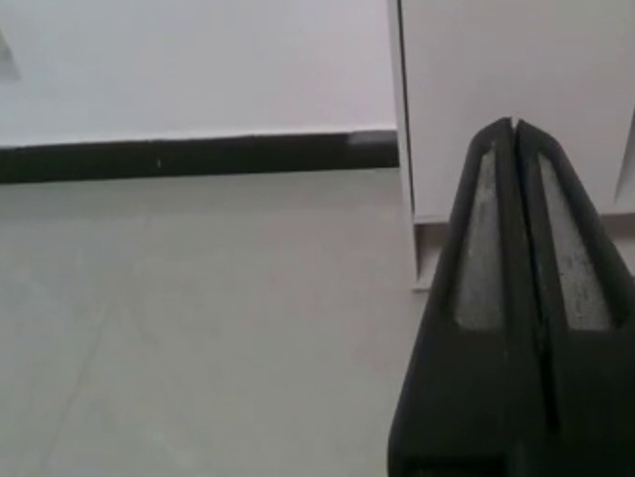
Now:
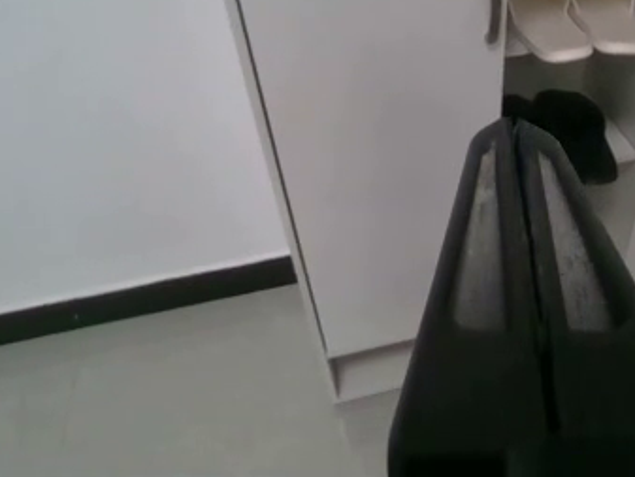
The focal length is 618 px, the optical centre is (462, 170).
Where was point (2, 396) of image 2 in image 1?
[75, 228]
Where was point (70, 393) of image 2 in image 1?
[140, 235]
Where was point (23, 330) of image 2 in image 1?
[105, 168]
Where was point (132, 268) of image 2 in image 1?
[221, 116]
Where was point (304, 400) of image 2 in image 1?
[381, 283]
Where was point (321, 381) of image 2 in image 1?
[403, 262]
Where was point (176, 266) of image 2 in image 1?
[265, 123]
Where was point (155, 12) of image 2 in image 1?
out of view
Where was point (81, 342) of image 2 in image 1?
[160, 190]
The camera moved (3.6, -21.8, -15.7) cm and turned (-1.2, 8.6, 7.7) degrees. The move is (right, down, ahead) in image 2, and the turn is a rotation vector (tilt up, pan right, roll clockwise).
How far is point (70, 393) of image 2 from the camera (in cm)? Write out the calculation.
Same point in image 1: (140, 235)
Lens distortion: small
Corrected for the turn = (140, 235) rotated by (1.2, -8.6, -7.7) degrees = (25, 281)
Parallax in y = 281 − 393 = -112 px
Pixels from centre = 281 − 170 = 111 px
Depth = (focal length × move down − pixels from centre × move ahead) / parallax = (618 × (-21.8) − 111 × (-15.7)) / (-112) = (-13472.4 − (-1742.7)) / (-112) = -11729.7 / (-112) = 104.7 cm
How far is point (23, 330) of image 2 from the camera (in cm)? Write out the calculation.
Same point in image 1: (105, 168)
Lens distortion: small
Corrected for the turn = (105, 168) rotated by (1.2, -8.6, -7.7) degrees = (-29, 214)
Parallax in y = 214 − 330 = -116 px
Pixels from centre = 214 − 170 = 44 px
Depth = (focal length × move down − pixels from centre × move ahead) / parallax = (618 × (-21.8) − 44 × (-15.7)) / (-116) = (-13472.4 − (-690.8)) / (-116) = -12781.6 / (-116) = 110.2 cm
